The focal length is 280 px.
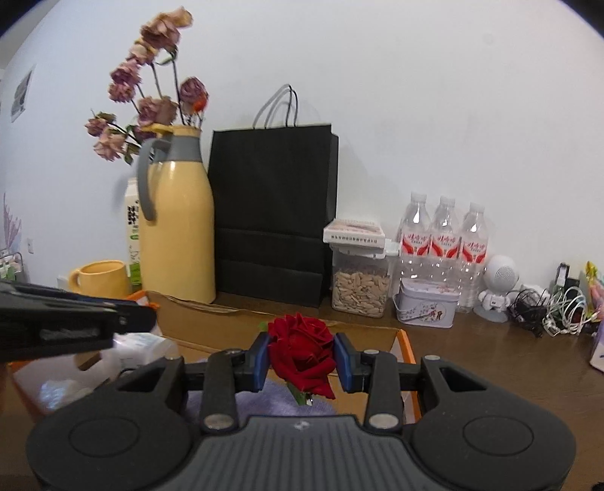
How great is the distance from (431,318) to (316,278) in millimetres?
215

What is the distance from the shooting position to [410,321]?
0.454 metres

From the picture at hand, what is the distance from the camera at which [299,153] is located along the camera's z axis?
1.495 ft

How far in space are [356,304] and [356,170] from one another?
27.5 centimetres

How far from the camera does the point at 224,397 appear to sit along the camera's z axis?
0.066 meters

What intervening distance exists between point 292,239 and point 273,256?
0.160 ft

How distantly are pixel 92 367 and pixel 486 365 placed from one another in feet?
1.649

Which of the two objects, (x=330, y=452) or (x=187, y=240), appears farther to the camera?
(x=187, y=240)

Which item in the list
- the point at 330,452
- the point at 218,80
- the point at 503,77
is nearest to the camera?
the point at 330,452

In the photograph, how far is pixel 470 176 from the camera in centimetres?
48.5

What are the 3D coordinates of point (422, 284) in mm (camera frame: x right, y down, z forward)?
(214, 23, 468)

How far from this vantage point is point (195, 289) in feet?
1.468

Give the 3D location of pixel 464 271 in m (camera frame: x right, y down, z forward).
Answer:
(0.316, -0.002, 0.486)

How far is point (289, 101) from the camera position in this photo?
0.536 metres

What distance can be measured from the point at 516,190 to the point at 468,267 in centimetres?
22.1

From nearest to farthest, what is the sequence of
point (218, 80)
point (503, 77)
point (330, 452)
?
1. point (330, 452)
2. point (503, 77)
3. point (218, 80)

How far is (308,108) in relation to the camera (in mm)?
533

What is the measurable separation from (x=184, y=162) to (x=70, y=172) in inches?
33.08

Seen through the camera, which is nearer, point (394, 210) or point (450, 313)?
point (450, 313)

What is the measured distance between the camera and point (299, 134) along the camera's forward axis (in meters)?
0.447

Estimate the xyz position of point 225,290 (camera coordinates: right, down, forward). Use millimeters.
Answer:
(-156, 36, 553)

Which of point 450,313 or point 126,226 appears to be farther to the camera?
point 126,226

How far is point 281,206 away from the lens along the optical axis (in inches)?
19.30
